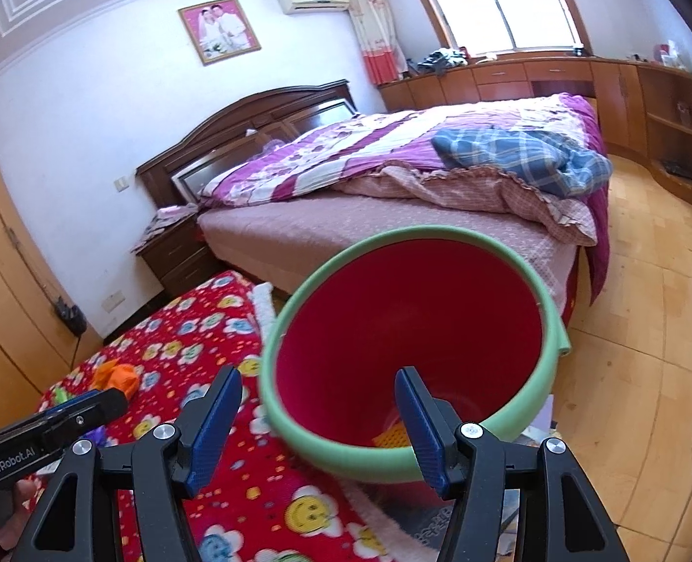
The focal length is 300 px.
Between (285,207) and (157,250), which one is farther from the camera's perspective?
(157,250)

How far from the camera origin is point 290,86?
7.272 ft

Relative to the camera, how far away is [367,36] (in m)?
2.523

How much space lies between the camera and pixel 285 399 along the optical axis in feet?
0.720

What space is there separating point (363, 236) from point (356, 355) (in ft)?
1.272

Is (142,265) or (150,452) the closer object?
(150,452)

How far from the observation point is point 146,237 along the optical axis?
159.8 cm

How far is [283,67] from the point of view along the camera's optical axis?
7.131 ft

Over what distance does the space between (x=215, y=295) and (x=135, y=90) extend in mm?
2169

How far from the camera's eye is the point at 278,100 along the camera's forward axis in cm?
219.4

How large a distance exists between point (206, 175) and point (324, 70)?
1.633 meters

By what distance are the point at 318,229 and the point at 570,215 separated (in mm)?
629

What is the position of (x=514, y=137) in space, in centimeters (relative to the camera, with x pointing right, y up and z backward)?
(34.5, 28.9, -49.3)

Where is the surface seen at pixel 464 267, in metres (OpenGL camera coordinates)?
(0.119, 0.014, -0.288)

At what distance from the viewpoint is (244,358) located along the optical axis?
281 millimetres

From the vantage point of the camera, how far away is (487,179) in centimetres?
49.0

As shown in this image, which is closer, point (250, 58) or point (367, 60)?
point (250, 58)

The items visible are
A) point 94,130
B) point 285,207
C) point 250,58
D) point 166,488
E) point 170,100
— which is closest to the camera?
point 166,488

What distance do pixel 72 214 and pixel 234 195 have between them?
1.226 metres

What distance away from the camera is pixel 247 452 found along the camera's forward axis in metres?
0.187

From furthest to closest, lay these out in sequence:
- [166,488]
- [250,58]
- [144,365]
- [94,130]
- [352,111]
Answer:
[352,111] → [250,58] → [94,130] → [144,365] → [166,488]

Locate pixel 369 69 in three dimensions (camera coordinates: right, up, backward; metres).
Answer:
(0.305, 2.332, -2.745)

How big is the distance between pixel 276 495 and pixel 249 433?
0.062 meters
